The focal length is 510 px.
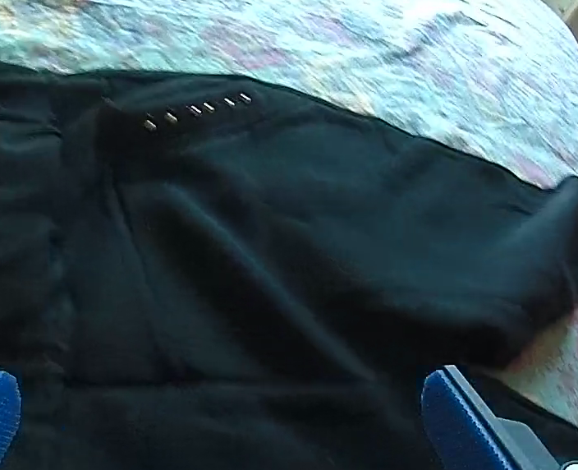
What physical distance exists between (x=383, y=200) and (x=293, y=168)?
0.212 feet

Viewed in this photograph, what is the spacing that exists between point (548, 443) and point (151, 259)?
0.269 m

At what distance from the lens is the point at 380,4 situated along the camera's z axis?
569 millimetres

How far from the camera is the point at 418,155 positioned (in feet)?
1.236

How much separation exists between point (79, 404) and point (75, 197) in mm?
93

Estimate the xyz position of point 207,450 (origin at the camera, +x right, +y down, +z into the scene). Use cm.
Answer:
(-2.9, 8.2, 17.8)

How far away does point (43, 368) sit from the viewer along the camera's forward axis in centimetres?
16.3

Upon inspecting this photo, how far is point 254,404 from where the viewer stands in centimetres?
20.0

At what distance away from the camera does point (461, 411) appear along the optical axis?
0.098 meters

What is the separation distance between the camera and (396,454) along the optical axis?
0.219 m

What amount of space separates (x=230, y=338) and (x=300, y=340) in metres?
0.035

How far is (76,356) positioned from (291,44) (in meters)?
0.318

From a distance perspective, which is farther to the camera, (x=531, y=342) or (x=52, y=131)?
(x=531, y=342)

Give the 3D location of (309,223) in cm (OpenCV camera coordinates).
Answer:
(1.1, -0.6, 27.2)

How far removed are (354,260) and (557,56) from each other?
42.29 inches

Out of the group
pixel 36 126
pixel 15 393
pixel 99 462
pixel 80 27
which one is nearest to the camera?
pixel 15 393

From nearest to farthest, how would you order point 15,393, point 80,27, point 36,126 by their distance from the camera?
1. point 15,393
2. point 36,126
3. point 80,27

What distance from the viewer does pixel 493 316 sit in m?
0.280

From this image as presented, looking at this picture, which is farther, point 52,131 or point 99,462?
point 52,131

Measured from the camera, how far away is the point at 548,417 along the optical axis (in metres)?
0.289

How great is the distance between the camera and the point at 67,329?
0.176 metres

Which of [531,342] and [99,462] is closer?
[99,462]

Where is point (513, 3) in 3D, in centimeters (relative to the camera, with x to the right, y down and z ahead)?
(60.1, -58.7, 112.5)
